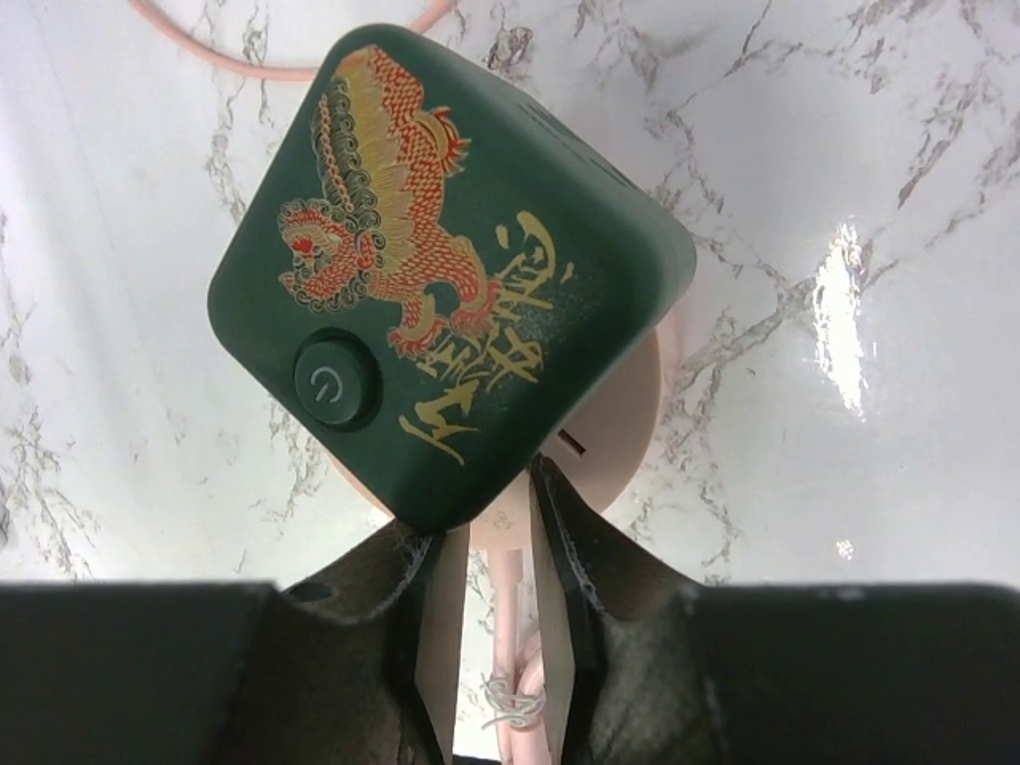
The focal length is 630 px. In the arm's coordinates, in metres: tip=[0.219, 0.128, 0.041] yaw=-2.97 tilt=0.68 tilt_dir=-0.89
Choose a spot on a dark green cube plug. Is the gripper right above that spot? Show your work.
Dark green cube plug: pixel (440, 270)
Where the gripper would land: (544, 424)
Gap right in the image ≈ 0.013 m (measured parallel to the ground, though from here the point appears left of the landing spot)
Gap up in the image ≈ 0.053 m
Image right, in the arm's axes = (cos(yaw), sin(yaw)) = (cos(-2.97), sin(-2.97)) = (-0.985, -0.171)
Image up, in the arm's axes = (-sin(yaw), cos(yaw)) = (0.171, -0.985)
Move = gap right × image right + gap up × image up = 0.013 × (-0.985, -0.171) + 0.053 × (0.171, -0.985) = (-0.004, -0.054) m
Target = tip + move = (0.219, 0.128) + (-0.004, -0.054) = (0.215, 0.074) m
Distance to move = √((-0.004)² + (-0.054)²) = 0.054 m
Lined up (within 0.02 m)? 0.054 ≥ 0.02, so no
